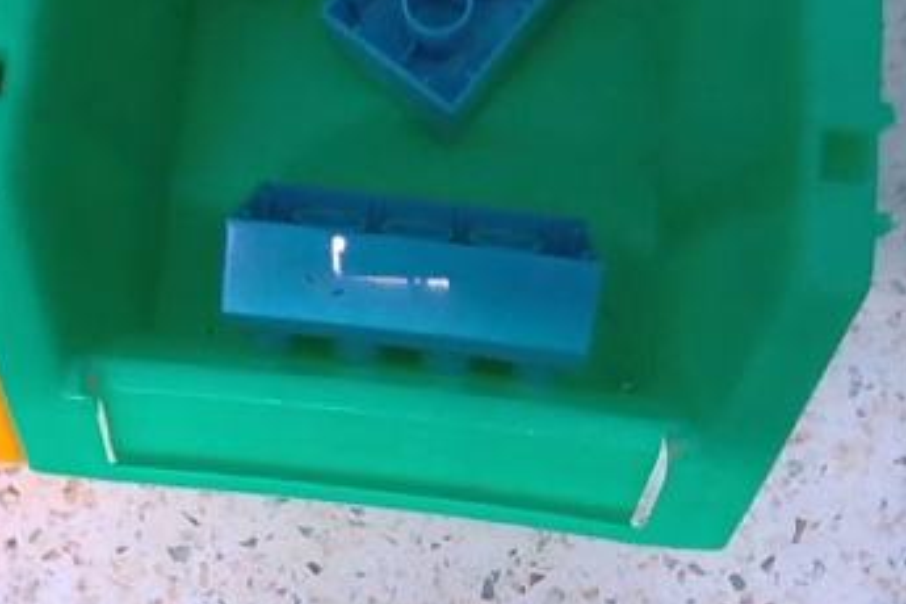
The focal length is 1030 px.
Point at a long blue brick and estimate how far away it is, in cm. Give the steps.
Position in the image: (368, 271)
Endpoints: (226, 253), (598, 302)
Size in the image = √((598 − 226)² + (302 − 253)²) = 375 px
Actual size ≈ 6.3 cm
Distance = focal length × actual size / size in the image = 1030 × 6.3 / 375 = 17.3 cm
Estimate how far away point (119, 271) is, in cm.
18.4
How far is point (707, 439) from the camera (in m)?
0.149
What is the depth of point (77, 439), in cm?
17.1
